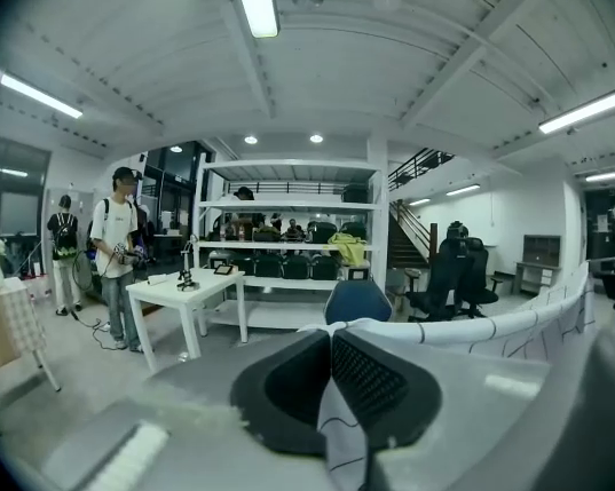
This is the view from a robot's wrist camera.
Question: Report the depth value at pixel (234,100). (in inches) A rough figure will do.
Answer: Approximately 69 in.

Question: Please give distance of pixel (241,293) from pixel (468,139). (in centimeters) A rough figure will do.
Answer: Approximately 387 cm.

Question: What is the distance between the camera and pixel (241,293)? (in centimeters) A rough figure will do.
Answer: Approximately 156 cm.

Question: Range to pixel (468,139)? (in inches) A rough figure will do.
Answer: Approximately 71 in.

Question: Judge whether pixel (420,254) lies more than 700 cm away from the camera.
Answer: Nope.

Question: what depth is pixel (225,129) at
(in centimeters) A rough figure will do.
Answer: Approximately 206 cm.

